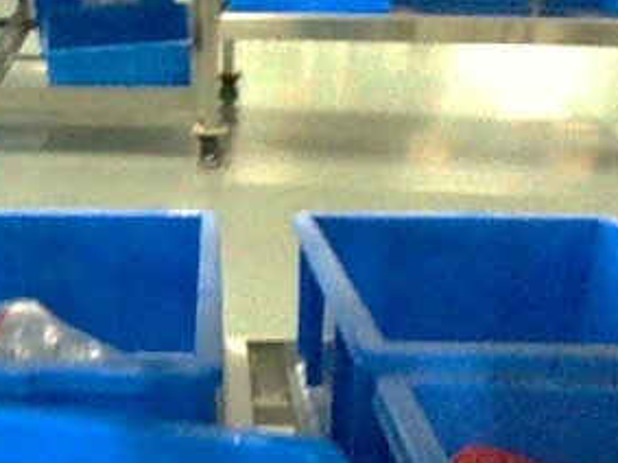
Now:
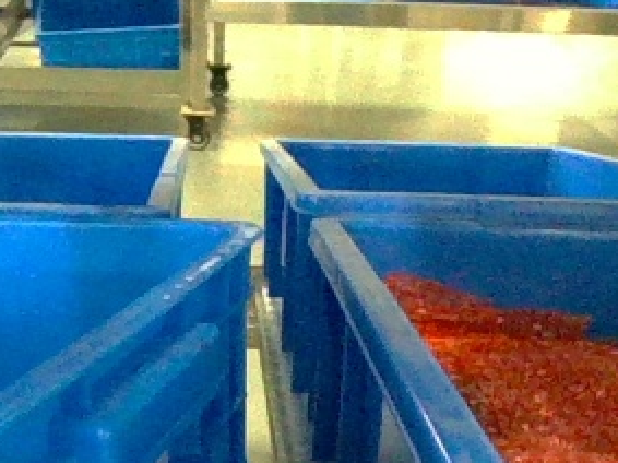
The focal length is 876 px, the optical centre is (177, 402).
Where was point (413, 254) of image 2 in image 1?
[485, 415]
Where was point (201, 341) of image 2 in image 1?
out of view
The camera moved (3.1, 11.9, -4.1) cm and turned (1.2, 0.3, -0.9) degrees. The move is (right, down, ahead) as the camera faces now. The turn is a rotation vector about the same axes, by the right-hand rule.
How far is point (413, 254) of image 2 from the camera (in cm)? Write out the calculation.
Same point in image 1: (485, 415)
Lens distortion: small
Corrected for the turn = (485, 415) rotated by (-1.2, -0.3, 0.9) degrees = (480, 438)
Shift in y = 438 - 254 = 184 px
Pixels from centre = 438 - 402 = 36 px
Depth = (focal length × move down - pixels from centre × move ahead) / shift = (876 × 11.9 - 36 × (-4.1)) / 184 = (10424.4 - (-147.6)) / 184 = 10572 / 184 = 57.5 cm
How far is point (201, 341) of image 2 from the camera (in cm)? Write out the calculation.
Same point in image 1: out of view, so can't triangulate
Depth ≈ 33.7 cm
